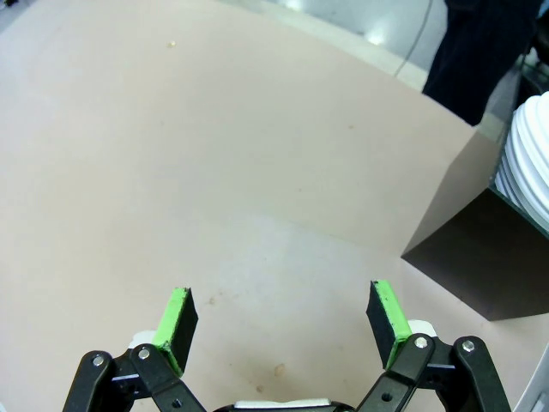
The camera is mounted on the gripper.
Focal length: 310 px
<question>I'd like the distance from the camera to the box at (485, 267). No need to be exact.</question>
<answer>Estimated at 17 centimetres.</answer>
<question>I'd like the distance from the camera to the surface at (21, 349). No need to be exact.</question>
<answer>Estimated at 23 centimetres.</answer>
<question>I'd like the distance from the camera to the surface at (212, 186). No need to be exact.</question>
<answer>Estimated at 28 centimetres.</answer>
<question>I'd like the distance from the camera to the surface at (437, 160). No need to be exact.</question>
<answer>Estimated at 28 centimetres.</answer>
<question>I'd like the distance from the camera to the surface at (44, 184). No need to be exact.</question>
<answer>Estimated at 30 centimetres.</answer>
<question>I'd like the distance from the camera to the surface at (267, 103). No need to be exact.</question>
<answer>Estimated at 31 centimetres.</answer>
